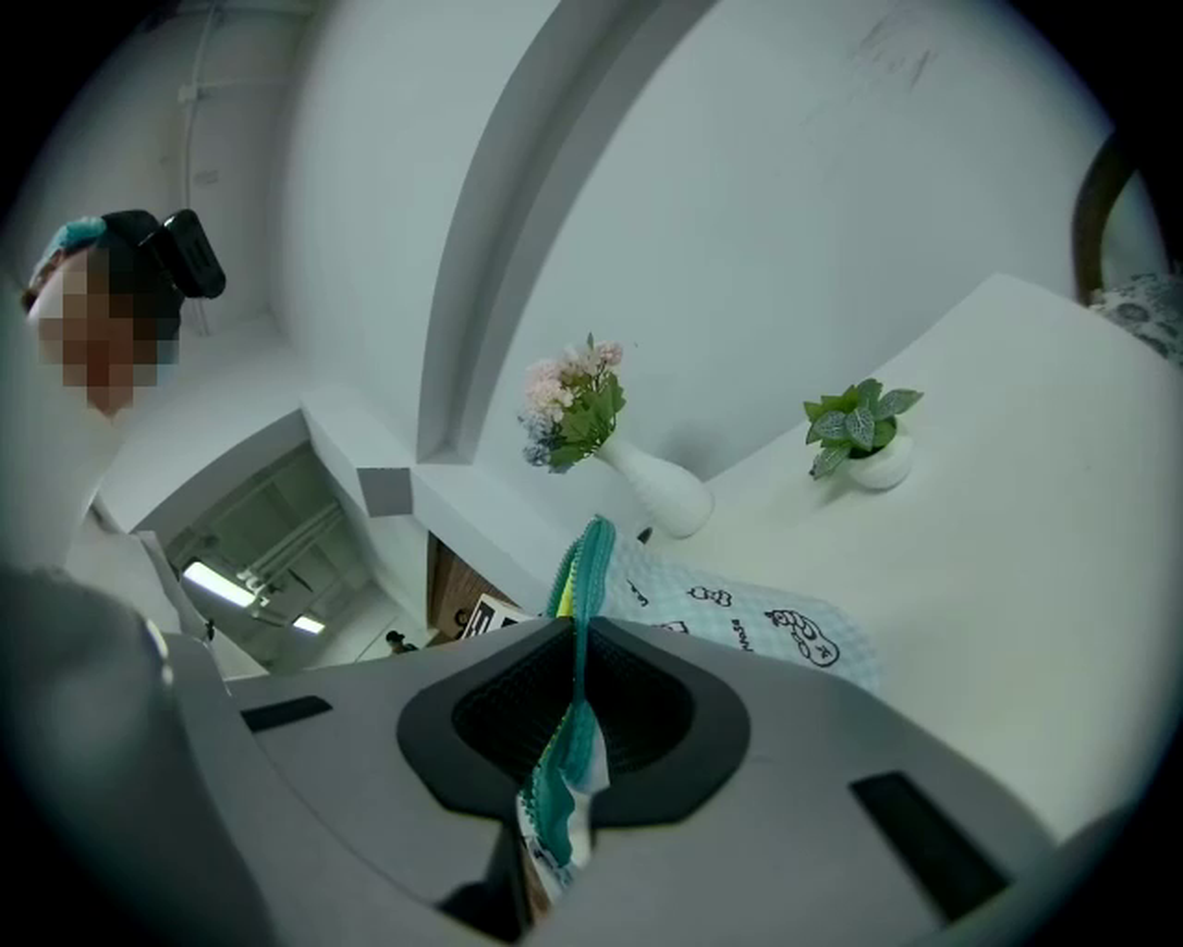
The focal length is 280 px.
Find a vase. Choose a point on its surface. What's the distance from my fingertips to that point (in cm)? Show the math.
Where the fingertips would meet: at (565, 610), depth: about 10.7 cm
Vase: at (675, 498), depth: about 40.5 cm
Ahead = object depth - fingertip depth = 40.5 - 10.7 = 29.8 cm
Right of the fingertips: about 14.5 cm
Down from the fingertips: about -2.4 cm
Total distance = sqrt(ahead^2 + right^2 + down^2) = sqrt(29.8^2 + 14.5^2 + (-2.4)^2) = 33.2 cm
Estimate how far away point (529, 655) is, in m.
0.077
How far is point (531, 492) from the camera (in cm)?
97.5
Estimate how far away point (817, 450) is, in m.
0.274
